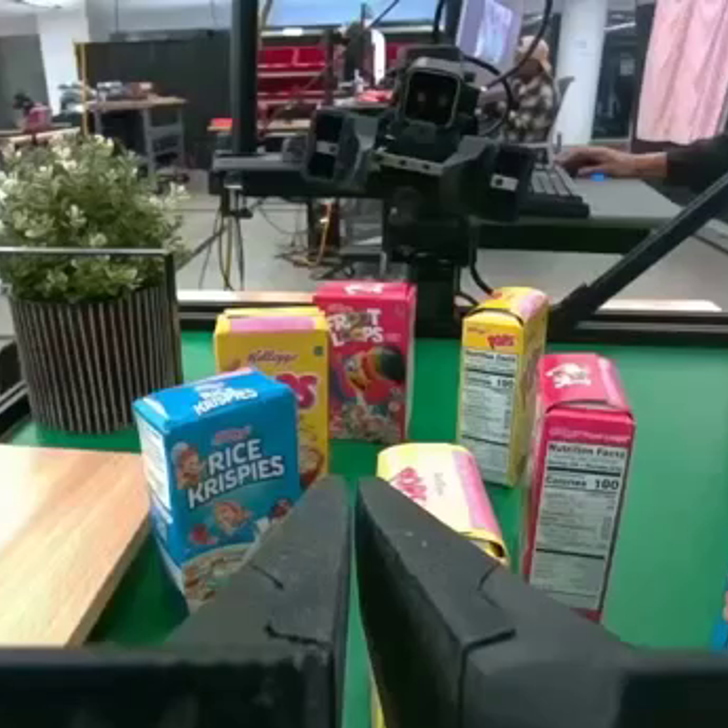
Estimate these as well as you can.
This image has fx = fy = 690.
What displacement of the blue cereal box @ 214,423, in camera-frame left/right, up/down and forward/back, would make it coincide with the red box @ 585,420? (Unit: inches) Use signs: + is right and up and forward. (6.9, 0.1, -0.4)
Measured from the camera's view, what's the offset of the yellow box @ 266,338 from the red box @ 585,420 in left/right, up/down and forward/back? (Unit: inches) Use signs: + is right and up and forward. (-6.0, 1.8, 4.8)
